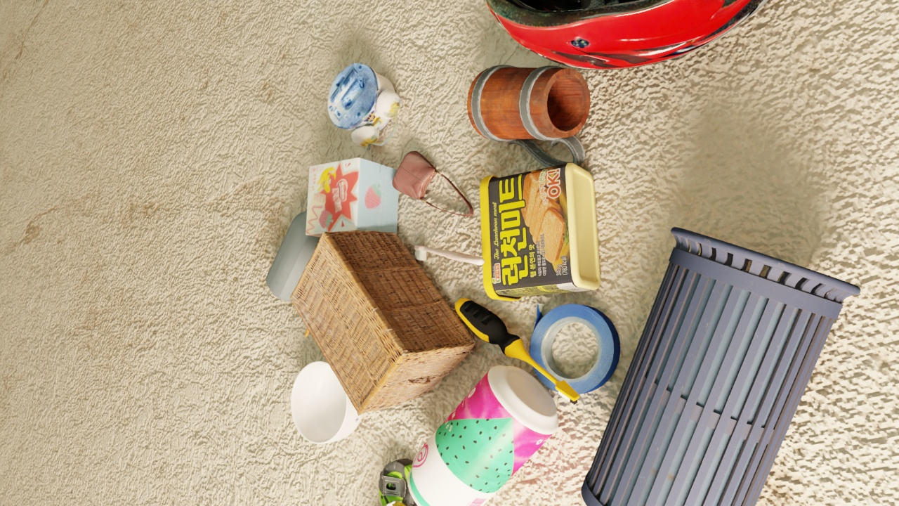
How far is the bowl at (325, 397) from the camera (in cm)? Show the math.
Edge pixels: (301, 369), (342, 439)
Physical size ≈ 10.5 cm
Size in pixels = √((342 - 301)² + (439 - 369)²) = 81 px
Focal length ≈ 640 px
Distance from the camera = focal length × physical size / size in pixels = 640 × 10.5 / 81 = 83.0 cm
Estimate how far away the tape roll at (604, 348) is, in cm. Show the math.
Edge pixels: (528, 350), (620, 349)
Physical size ≈ 9.3 cm
Size in pixels = √((620 - 528)² + (350 - 349)²) = 92 px
Distance from the camera = focal length × physical size / size in pixels = 640 × 9.3 / 92 = 64.7 cm
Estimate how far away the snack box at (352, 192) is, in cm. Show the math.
Edge pixels: (307, 196), (398, 196)
Physical size ≈ 11.8 cm
Size in pixels = 398 - 307 = 91 px
Distance from the camera = focal length × physical size / size in pixels = 640 × 11.8 / 91 = 83.0 cm
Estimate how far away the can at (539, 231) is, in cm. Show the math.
Edge pixels: (540, 169), (539, 295)
Physical size ≈ 13.1 cm
Size in pixels = √((540 - 539)² + (295 - 169)²) = 126 px
Distance from the camera = focal length × physical size / size in pixels = 640 × 13.1 / 126 = 66.5 cm
